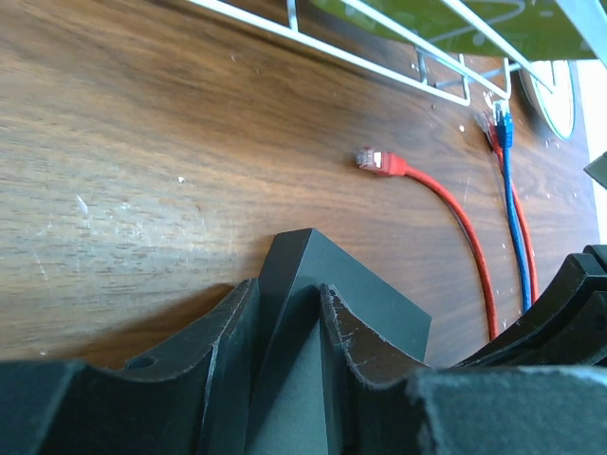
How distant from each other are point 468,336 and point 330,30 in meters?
0.237

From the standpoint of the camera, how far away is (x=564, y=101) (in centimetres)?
51.0

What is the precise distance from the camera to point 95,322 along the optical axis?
11.8 centimetres

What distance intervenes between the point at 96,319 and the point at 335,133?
0.146 metres

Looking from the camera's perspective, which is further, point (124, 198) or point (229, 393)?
point (124, 198)

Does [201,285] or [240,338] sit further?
[201,285]

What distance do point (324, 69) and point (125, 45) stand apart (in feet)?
0.350

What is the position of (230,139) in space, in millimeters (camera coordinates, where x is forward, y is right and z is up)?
(160, -34, 39)

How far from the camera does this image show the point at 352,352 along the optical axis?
8.0 cm

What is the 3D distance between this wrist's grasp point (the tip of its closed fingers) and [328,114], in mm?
106

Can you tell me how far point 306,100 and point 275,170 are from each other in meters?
0.047

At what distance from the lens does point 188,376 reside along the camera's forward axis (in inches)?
2.49

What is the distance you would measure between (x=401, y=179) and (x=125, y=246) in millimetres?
176

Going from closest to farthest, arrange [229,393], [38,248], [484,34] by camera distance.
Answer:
[229,393]
[38,248]
[484,34]

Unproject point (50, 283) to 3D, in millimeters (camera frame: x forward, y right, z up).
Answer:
(111, -79, -16)

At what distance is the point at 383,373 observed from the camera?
0.218 feet

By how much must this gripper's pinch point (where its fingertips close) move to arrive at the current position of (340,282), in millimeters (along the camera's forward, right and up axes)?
(10, 22, 2)

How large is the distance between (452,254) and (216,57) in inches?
8.44

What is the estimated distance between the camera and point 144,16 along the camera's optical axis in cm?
14.0

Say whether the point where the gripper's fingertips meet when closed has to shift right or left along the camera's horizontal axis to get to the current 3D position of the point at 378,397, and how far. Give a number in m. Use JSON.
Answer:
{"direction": "right", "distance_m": 0.016}

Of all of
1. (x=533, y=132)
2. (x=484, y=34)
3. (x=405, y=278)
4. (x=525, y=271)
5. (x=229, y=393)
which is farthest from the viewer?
(x=533, y=132)

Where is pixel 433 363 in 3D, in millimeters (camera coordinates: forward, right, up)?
(248, 84, -90)

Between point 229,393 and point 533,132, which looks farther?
point 533,132

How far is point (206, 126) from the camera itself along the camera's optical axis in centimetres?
15.3

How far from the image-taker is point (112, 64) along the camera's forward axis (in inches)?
5.12

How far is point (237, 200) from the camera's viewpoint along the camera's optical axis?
0.522 feet

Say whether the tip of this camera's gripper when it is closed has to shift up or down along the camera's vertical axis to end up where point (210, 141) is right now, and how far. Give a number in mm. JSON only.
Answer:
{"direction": "up", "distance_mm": 61}
